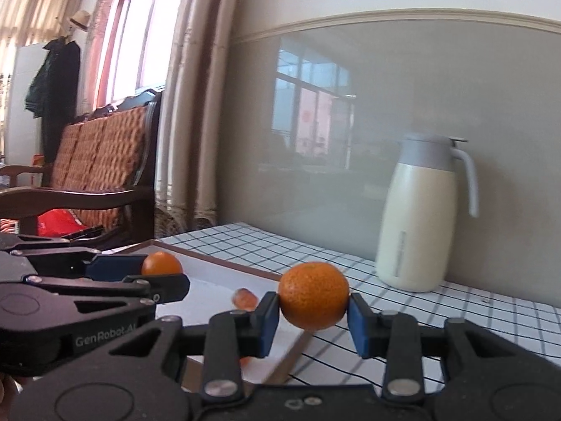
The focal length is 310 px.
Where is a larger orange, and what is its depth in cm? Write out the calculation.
Pixel: (312, 291)
Endpoints: (308, 262), (320, 329)
Apparent size = √((320 - 308)² + (329 - 262)²) = 68 px
Actual size ≈ 3.3 cm
Depth = focal length · actual size / apparent size = 310 · 3.3 / 68 = 15.0 cm
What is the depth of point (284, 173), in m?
0.789
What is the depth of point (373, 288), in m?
0.533
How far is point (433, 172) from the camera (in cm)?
48.4
